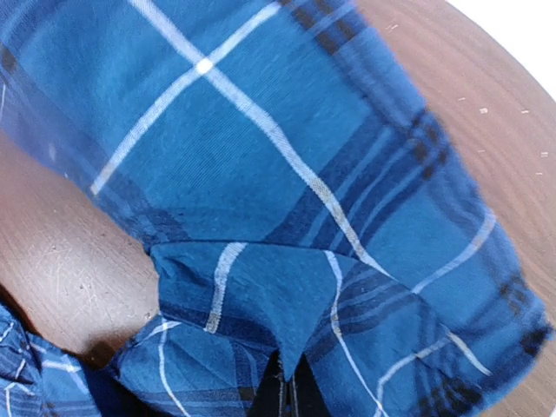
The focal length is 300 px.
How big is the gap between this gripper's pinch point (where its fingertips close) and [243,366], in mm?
89

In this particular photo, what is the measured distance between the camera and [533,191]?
0.826ft

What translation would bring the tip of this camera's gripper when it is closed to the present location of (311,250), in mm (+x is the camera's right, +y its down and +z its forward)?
(18, -24, 108)

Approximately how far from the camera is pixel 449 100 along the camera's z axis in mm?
260

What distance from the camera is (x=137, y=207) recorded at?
0.649 feet

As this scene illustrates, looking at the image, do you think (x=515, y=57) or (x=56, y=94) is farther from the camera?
(x=515, y=57)

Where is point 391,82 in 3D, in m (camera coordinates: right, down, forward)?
(0.103, -0.118, 0.248)

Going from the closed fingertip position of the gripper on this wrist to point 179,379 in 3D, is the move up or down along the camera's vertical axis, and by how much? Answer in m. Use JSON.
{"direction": "down", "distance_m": 0.058}

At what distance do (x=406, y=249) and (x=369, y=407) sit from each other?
0.124 m

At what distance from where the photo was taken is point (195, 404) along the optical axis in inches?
6.16

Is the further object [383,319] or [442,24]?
[442,24]

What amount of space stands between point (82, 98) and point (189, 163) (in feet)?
0.388

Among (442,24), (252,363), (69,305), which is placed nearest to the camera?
(252,363)

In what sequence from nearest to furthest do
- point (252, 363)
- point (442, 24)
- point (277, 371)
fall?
point (277, 371) < point (252, 363) < point (442, 24)

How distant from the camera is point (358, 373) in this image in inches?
7.18

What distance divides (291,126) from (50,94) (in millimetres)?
217

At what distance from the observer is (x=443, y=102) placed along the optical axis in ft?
0.849

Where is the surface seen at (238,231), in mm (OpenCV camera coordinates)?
(-30, 17, 199)

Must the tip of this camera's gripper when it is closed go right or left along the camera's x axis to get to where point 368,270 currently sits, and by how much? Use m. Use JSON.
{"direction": "right", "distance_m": 0.062}

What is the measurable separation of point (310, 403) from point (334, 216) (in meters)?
0.159

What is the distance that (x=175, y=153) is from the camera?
19.3 cm

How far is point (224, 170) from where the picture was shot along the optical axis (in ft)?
0.647

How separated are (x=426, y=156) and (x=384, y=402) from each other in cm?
20.9

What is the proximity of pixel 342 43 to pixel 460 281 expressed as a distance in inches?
9.19

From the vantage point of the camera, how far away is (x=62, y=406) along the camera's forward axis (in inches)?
6.35

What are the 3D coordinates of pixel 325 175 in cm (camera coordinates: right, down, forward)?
(3.2, -2.3, 21.4)
